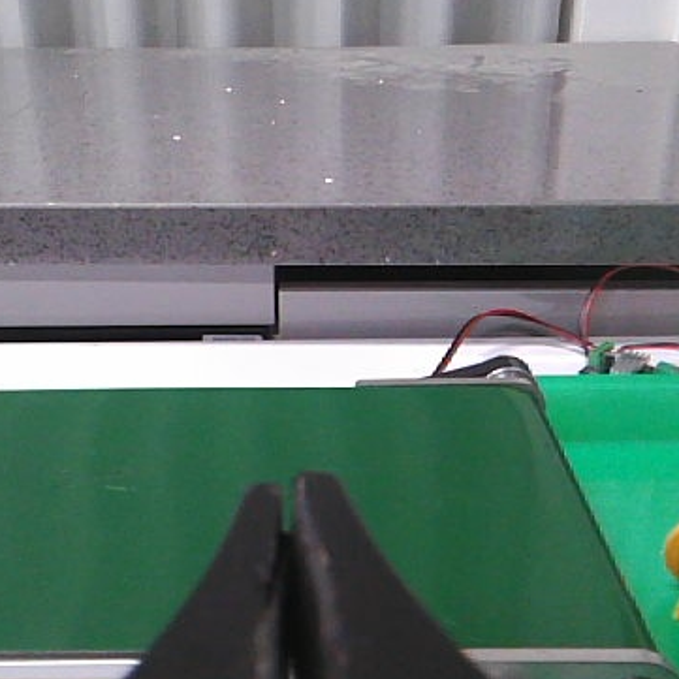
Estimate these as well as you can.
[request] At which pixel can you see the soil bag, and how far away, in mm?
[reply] I'd need a view that shows the soil bag, and this one doesn't.
